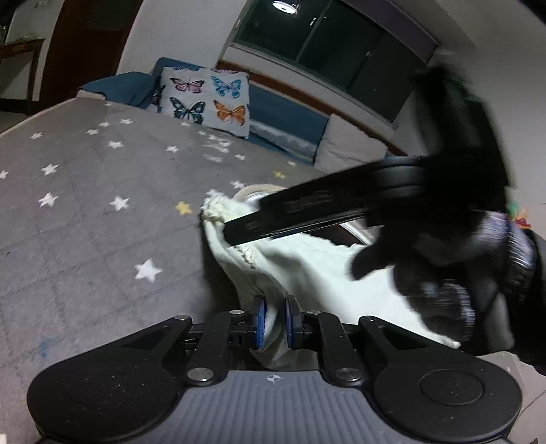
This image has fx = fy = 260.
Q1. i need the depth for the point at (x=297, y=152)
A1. 186.4 centimetres.

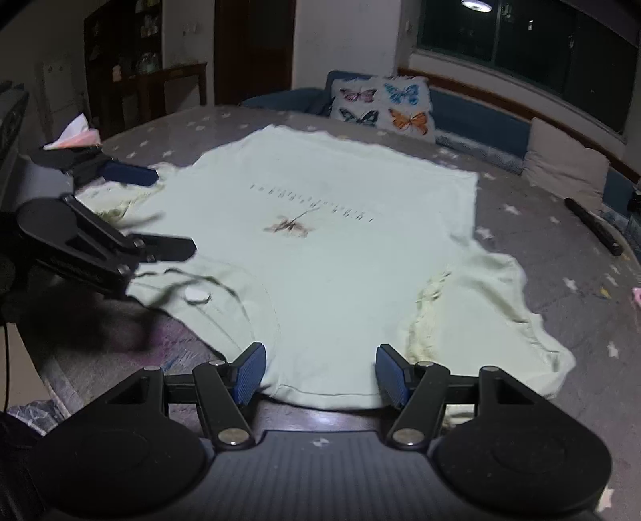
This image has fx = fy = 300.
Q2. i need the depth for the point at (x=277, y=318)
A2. 19.3 centimetres.

